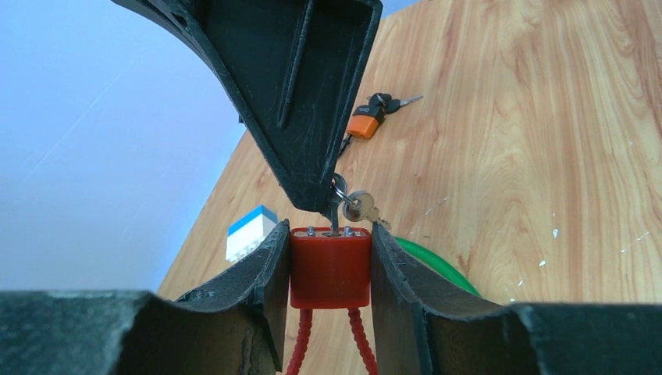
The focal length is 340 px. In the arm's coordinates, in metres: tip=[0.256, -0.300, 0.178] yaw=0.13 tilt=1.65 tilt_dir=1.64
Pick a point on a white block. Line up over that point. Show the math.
White block: pixel (249, 230)
Going straight down, the gripper lands at: (333, 230)
Error right in the image: about -0.228 m
Error up in the image: about 0.180 m
Image right, in the arm's axes = (cos(yaw), sin(yaw)) = (cos(0.13), sin(0.13)) = (0.992, 0.130)
Image up, in the arm's axes = (-sin(yaw), cos(yaw)) = (-0.130, 0.992)
Move = error right * image right + error up * image up = -0.228 * (0.992, 0.130) + 0.180 * (-0.130, 0.992) = (-0.250, 0.149) m
Target = tip + move = (0.256, -0.300) + (-0.250, 0.149) = (0.006, -0.151) m
Length of the move = sqrt((-0.250)^2 + 0.149^2) = 0.291 m
Lined up before moving (within 0.02 m)? 0.291 >= 0.02, so no
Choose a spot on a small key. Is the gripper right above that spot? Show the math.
Small key: pixel (396, 103)
Going straight down, the gripper lands at: (333, 230)
Error right in the image: about -0.009 m (measured parallel to the ground, though from here the point appears right of the landing spot)
Error up in the image: about 0.313 m
Image right, in the arm's axes = (cos(yaw), sin(yaw)) = (cos(0.13), sin(0.13)) = (0.992, 0.130)
Image up, in the arm's axes = (-sin(yaw), cos(yaw)) = (-0.130, 0.992)
Move = error right * image right + error up * image up = -0.009 * (0.992, 0.130) + 0.313 * (-0.130, 0.992) = (-0.050, 0.309) m
Target = tip + move = (0.256, -0.300) + (-0.050, 0.309) = (0.206, 0.009) m
Length of the move = sqrt((-0.050)^2 + 0.309^2) = 0.313 m
Lined up (within 0.02 m)? 0.313 >= 0.02, so no
